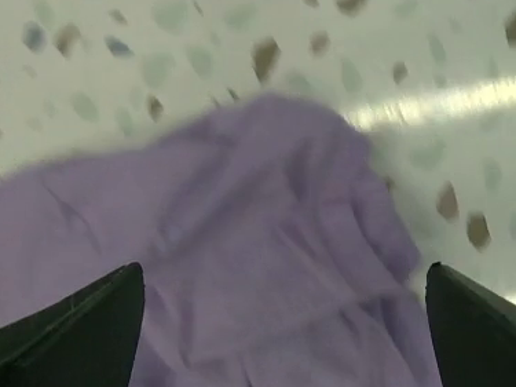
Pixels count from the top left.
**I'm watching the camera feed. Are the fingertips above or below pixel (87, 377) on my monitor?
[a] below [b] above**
b

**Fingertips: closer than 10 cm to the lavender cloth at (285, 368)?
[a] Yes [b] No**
b

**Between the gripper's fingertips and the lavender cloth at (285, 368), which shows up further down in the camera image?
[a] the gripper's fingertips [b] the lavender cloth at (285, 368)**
b

